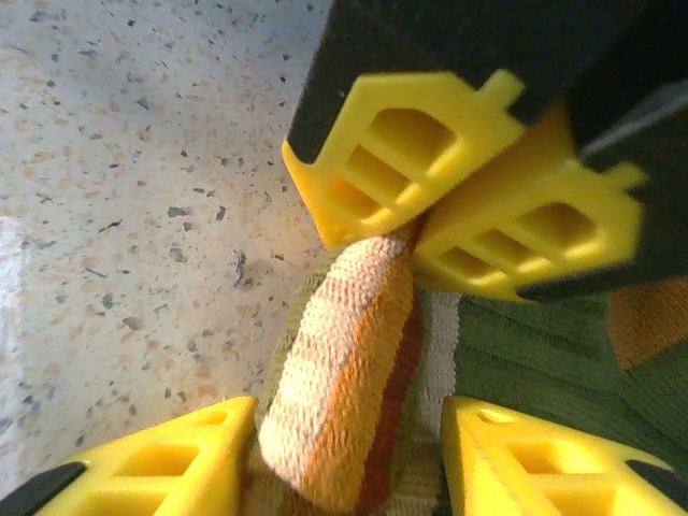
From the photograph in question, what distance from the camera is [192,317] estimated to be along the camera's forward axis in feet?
0.332

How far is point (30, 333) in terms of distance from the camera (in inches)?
3.54

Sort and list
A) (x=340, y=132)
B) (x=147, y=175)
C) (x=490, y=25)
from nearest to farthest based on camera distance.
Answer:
(x=490, y=25), (x=340, y=132), (x=147, y=175)

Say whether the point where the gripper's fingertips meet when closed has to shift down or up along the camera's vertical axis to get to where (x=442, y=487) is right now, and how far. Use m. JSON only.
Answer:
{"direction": "down", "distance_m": 0.018}

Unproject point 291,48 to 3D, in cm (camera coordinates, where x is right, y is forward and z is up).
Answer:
(-1.7, 13.1, 6.7)

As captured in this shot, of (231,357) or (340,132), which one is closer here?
(340,132)

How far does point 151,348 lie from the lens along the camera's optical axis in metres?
0.096

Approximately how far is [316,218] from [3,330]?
71mm

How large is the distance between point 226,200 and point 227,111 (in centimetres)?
2.7

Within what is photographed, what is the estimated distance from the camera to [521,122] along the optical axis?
0.046m

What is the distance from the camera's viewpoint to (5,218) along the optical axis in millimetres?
94

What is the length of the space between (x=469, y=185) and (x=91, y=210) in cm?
8.7

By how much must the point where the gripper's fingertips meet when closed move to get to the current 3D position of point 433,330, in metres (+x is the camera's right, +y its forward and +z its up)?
(0.021, 0.016, 0.017)

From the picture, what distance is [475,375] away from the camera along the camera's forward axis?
109 millimetres

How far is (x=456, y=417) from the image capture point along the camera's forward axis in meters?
0.084

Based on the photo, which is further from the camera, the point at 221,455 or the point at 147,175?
the point at 147,175

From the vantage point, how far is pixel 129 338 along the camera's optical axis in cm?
9.6

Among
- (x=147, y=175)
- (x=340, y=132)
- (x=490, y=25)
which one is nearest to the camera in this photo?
(x=490, y=25)

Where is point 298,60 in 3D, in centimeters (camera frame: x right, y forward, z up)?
(-1.5, 13.0, 6.3)

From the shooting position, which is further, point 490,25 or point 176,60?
point 176,60

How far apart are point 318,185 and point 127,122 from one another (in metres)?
0.066

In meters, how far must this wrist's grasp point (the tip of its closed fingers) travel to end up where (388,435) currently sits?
0.015

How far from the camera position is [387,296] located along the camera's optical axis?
0.080 m

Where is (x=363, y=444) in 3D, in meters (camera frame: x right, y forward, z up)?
(0.003, 0.075, -0.033)

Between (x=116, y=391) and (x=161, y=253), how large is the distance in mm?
33

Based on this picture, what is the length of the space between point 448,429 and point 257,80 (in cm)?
10.8

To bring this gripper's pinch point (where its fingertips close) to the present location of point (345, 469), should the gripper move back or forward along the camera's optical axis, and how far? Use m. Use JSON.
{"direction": "back", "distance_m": 0.020}
